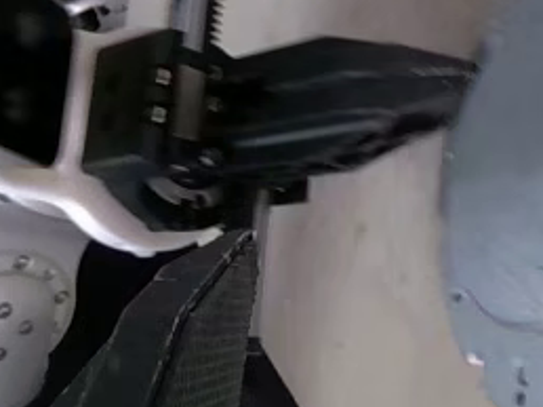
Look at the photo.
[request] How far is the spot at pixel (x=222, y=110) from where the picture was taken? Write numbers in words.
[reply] Twenty-two centimetres
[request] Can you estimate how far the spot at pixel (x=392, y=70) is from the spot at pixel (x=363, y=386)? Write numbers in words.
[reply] Thirteen centimetres
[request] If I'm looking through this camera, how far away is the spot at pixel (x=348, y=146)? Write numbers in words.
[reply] Twenty centimetres
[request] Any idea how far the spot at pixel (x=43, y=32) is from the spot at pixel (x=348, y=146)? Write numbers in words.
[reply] Eight centimetres
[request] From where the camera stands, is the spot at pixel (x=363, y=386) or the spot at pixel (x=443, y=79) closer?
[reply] The spot at pixel (x=443, y=79)
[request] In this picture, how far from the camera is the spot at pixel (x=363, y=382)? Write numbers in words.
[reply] Twenty-eight centimetres
